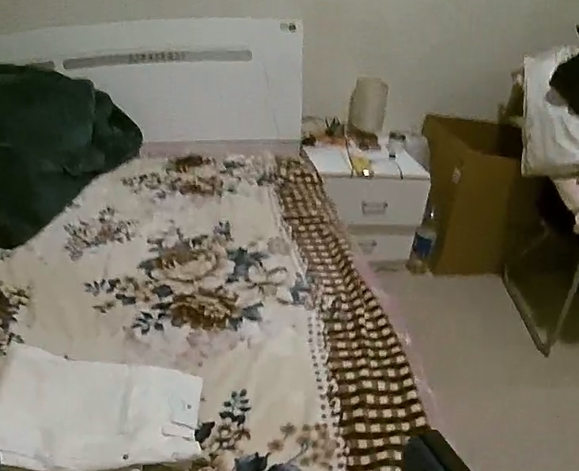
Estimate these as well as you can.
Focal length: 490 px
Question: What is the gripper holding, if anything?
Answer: The gripper doesn't appear to be holding anything.

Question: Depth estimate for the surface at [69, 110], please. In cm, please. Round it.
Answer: 131

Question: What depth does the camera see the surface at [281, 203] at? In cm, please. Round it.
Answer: 132

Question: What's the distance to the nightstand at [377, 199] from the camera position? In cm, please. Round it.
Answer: 166

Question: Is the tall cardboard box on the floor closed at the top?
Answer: No, it's open.

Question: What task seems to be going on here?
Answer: Clothes seem to be getting folded or tidied on a bed.

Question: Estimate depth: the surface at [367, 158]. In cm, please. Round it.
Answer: 171

